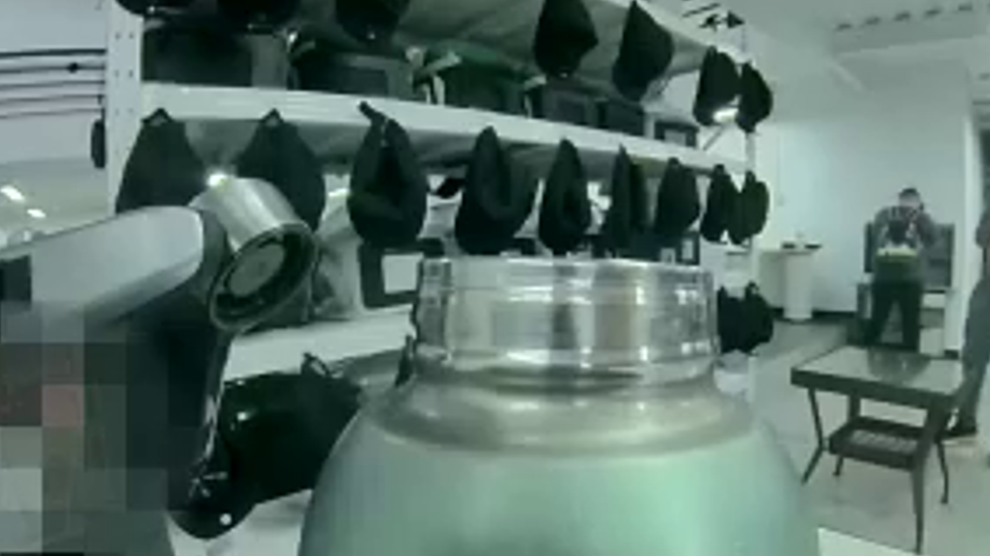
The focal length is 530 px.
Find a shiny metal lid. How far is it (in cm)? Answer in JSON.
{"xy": [603, 344], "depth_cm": 6.1}
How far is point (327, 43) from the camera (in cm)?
96.6
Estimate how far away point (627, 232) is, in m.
1.340
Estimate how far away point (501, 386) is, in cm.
6.2
